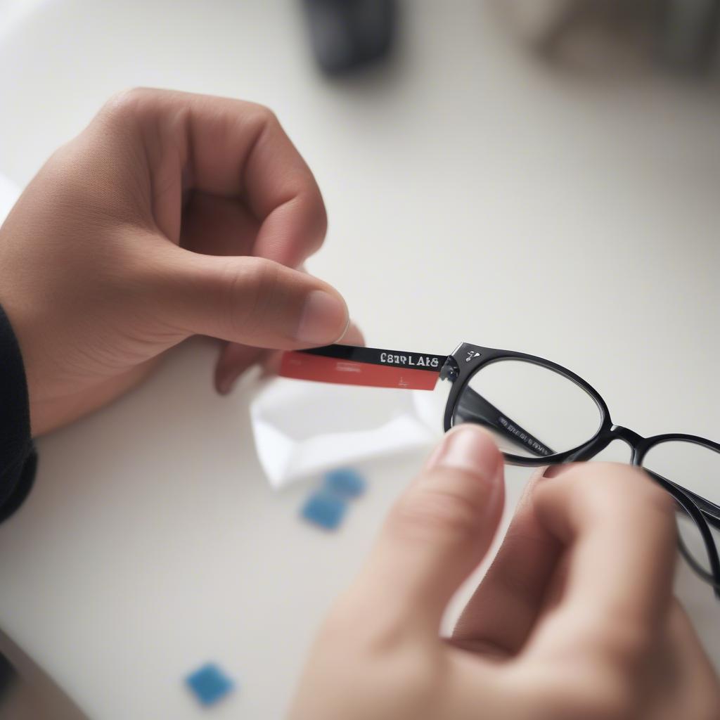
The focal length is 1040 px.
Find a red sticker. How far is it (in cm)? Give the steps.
Pixel: (354, 373)
Opposite edges: (281, 364), (436, 382)
Apparent size = sqrt((436 - 281)**2 + (382 - 364)**2) = 156 px
True size ~ 5.5 cm
Distance = focal length * true size / apparent size = 1040 * 5.5 / 156 = 36.7 cm
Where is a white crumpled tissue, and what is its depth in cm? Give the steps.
Pixel: (336, 426)
Opposite edges: (252, 432), (440, 416)
Apparent size = sqrt((440 - 252)**2 + (432 - 416)**2) = 189 px
True size ~ 6.9 cm
Distance = focal length * true size / apparent size = 1040 * 6.9 / 189 = 38.0 cm
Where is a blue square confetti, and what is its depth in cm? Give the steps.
Pixel: (209, 684)
Opposite edges: (185, 678), (231, 689)
Apparent size = sqrt((231 - 185)**2 + (689 - 678)**2) = 47 px
True size ~ 1.5 cm
Distance = focal length * true size / apparent size = 1040 * 1.5 / 47 = 33.2 cm
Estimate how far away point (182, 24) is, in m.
0.495
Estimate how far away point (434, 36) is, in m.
0.479
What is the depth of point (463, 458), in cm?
28.7
